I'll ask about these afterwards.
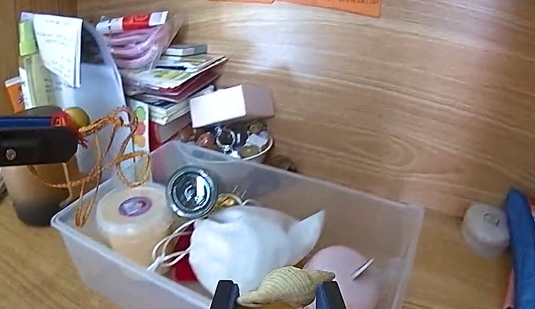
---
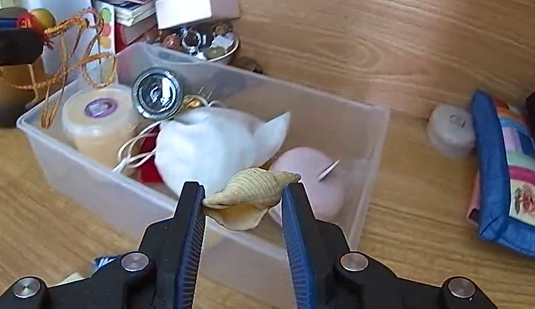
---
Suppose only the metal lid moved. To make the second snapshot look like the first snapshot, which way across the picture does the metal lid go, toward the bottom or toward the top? Toward the bottom.
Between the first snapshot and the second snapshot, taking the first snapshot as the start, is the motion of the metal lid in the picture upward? Yes.
